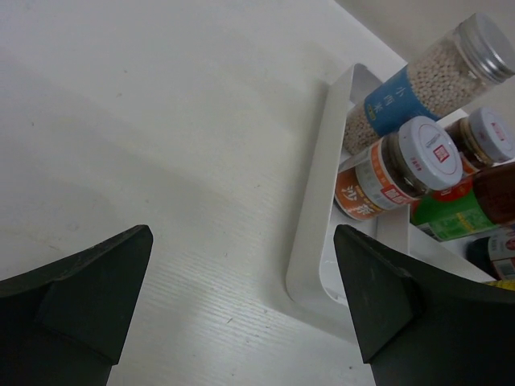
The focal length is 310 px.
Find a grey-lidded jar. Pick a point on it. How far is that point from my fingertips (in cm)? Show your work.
Where the fingertips would meet: pixel (241, 232), depth ≈ 14.9 cm
Grey-lidded jar: pixel (471, 60), depth ≈ 23.3 cm
Forward = object depth - fingertip depth = 23.3 - 14.9 = 8.4 cm
Right of the fingertips ≈ 17.0 cm
Down from the fingertips ≈ -11.9 cm
Total distance = √(forward² + right² + down²) = √(8.4² + 17.0² + (-11.9)²) = 22.4 cm
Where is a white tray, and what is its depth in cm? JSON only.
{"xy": [314, 279], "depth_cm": 21.2}
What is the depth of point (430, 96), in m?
0.263
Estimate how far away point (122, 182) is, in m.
0.214
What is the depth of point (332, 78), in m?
0.387
